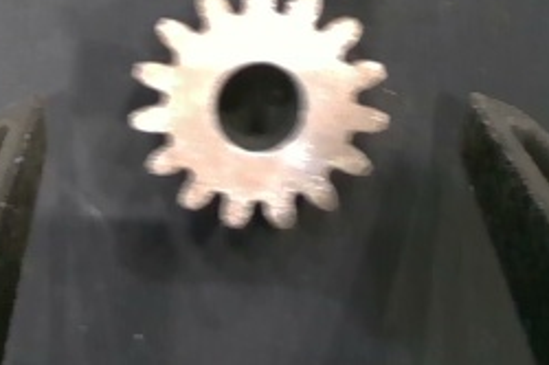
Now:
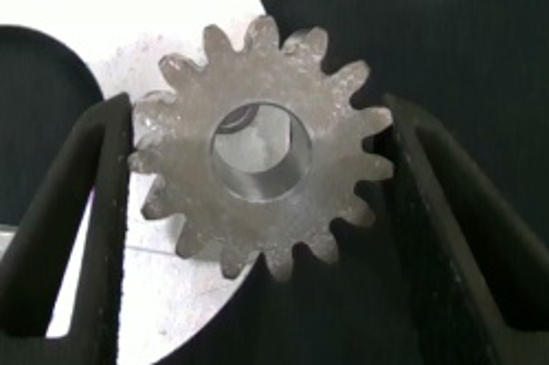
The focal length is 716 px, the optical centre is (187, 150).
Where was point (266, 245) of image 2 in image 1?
moved
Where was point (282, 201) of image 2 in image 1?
moved
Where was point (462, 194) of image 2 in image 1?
on the gripper
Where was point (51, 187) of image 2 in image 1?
on the gripper
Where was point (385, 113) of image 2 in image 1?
on the gripper
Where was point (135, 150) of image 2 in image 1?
on the gripper
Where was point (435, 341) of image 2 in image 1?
on the gripper
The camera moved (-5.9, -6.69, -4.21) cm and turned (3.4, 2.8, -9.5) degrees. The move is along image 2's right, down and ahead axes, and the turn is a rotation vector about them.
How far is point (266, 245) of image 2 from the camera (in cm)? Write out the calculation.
Same point in image 1: it moved, so can't triangulate
Depth ≈ 11.1 cm
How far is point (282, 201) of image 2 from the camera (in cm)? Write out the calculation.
Same point in image 1: it moved, so can't triangulate
Depth ≈ 11.0 cm
